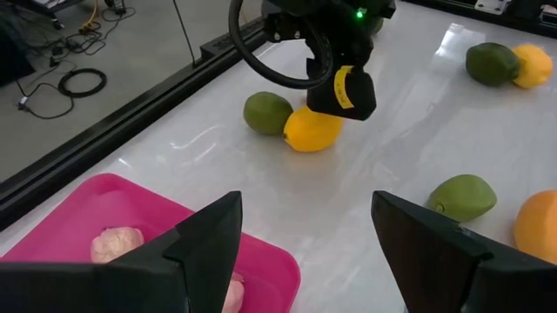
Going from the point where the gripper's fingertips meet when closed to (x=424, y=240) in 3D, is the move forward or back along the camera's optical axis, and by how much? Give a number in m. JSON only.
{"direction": "back", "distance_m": 0.037}

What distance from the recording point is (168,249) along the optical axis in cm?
6.3

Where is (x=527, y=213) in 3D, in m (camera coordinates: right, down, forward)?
(0.219, 0.048, 0.247)

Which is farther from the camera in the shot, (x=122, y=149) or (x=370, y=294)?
(x=122, y=149)

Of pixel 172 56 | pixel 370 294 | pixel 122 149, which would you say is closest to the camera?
pixel 370 294

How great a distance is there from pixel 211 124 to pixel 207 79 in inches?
3.54

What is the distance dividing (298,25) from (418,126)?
0.21 metres

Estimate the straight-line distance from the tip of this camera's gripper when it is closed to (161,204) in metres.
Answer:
0.15

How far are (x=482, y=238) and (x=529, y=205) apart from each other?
254 millimetres

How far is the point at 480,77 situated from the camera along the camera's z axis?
41.6 centimetres

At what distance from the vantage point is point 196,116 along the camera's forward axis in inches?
14.57

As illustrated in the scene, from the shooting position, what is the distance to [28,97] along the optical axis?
165.3 cm

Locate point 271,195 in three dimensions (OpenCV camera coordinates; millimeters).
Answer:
(-9, 38, 296)

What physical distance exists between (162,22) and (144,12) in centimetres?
25.7

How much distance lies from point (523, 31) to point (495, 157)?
0.37 metres

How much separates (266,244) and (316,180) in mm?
125

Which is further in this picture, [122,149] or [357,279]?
[122,149]

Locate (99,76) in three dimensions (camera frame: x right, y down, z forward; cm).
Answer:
(-117.0, -53.8, 180.4)

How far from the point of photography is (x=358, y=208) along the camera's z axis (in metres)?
0.29

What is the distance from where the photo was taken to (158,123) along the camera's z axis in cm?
36.2

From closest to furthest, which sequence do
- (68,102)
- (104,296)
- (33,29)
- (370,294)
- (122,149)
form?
(104,296) → (370,294) → (122,149) → (68,102) → (33,29)

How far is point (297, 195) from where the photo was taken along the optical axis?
29.7 centimetres

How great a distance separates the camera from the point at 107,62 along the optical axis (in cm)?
190.7

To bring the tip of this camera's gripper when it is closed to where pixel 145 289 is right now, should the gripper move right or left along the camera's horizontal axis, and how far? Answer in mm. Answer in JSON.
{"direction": "left", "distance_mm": 32}

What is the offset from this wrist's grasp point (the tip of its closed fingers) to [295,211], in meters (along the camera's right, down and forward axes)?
(0.005, 0.034, 0.175)

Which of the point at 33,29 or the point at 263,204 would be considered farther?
the point at 33,29

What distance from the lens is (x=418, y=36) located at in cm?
51.3
